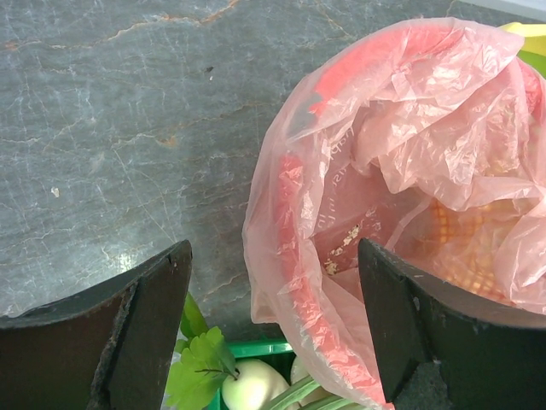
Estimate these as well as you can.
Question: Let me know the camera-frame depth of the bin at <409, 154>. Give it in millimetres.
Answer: roughly 264 millimetres

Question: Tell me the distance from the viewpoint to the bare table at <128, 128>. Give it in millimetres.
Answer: roughly 366 millimetres

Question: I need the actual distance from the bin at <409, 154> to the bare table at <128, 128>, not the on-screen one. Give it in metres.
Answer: roughly 0.291 metres

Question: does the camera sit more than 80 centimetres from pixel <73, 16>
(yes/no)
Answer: no

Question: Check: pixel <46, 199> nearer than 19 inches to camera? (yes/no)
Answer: yes

